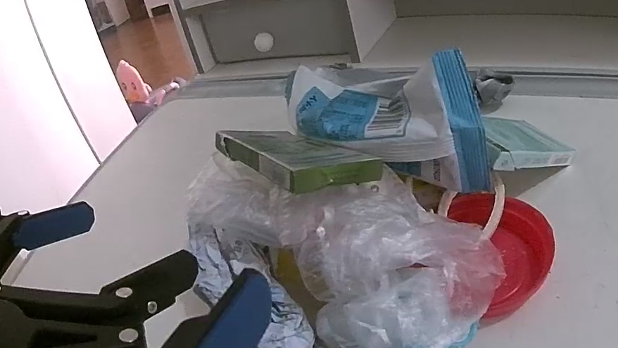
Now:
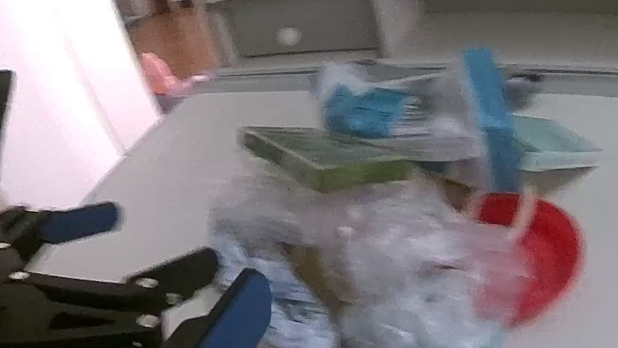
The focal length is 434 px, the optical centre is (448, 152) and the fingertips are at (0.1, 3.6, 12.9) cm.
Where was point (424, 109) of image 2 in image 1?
[396, 111]
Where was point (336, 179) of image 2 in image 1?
[309, 181]
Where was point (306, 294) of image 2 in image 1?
[283, 295]
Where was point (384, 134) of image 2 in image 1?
[357, 137]
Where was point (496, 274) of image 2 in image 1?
[469, 272]
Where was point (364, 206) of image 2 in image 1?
[337, 206]
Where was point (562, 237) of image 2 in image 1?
[533, 234]
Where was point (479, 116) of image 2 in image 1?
[450, 117]
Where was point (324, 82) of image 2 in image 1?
[297, 87]
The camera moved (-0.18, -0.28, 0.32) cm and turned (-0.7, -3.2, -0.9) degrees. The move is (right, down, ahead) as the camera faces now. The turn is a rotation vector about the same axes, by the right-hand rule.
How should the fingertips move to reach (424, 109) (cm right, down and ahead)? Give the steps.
In image 1: (396, 111)
Lens distortion: small
Corrected for the turn = (396, 111) rotated by (0.7, 3.2, 0.9) degrees = (421, 105)
Disparity in y = 105 - 109 = -4 px, too small to triangulate
Depth by eye ≈ 23.6 cm
Right of the camera = (x - centre x) × depth / focal length = (424 - 448) × 23.6 / 434 = -1.3 cm
Down from the camera = (y - centre y) × depth / focal length = (109 - 152) × 23.6 / 434 = -2.3 cm
From the fingertips = (right, down, depth) - fingertips = (-1.3, -2.3, 23.6) - (0.1, 3.6, 12.9) = (-1.4, -5.9, 10.7) cm
Between the fingers? no
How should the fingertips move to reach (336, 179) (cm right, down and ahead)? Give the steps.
In image 1: (309, 181)
Lens distortion: small
Corrected for the turn = (309, 181) rotated by (0.7, 3.2, 0.9) degrees = (335, 173)
Disparity in y = 173 - 179 = -6 px, too small to triangulate
Depth by eye ≈ 19.1 cm
Right of the camera ≈ -5.1 cm
Down from the camera ≈ 1.3 cm
From the fingertips = (right, down, depth) - fingertips = (-5.1, 1.3, 19.1) - (0.1, 3.6, 12.9) = (-5.2, -2.3, 6.2) cm
Between the fingers? no
